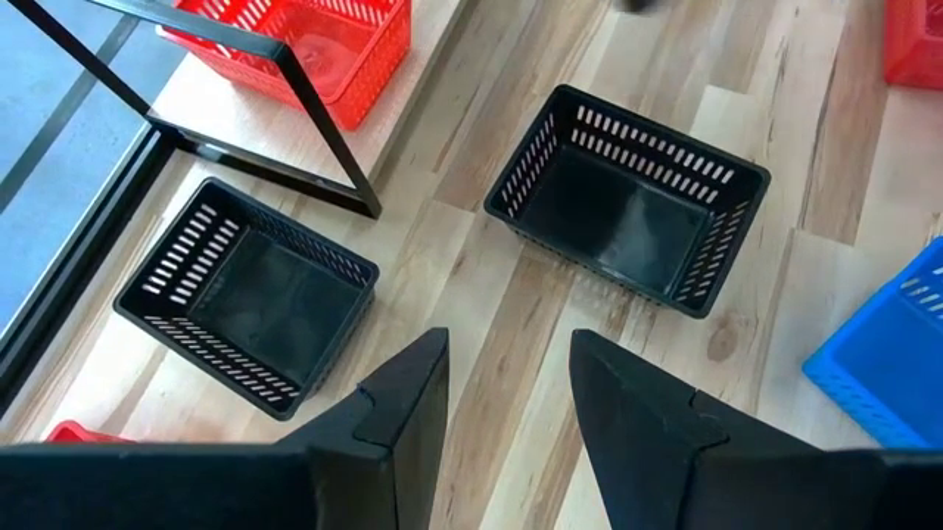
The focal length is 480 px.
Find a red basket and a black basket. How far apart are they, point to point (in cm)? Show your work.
Red basket: at (345, 36), depth: about 40.3 cm
Black basket: at (616, 192), depth: about 37.5 cm
Difference in the image plane: about 26.1 cm
Depth difference = 40.3 - 37.5 = 2.8 cm
Total distance = sqrt(difference in the image plane^2 + depth difference^2) = sqrt(26.1^2 + 2.8^2) = 26.2 cm
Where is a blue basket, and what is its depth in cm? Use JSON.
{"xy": [875, 367], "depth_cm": 32.1}
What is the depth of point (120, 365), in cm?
37.0
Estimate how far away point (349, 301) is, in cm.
36.6
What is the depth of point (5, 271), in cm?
148.2
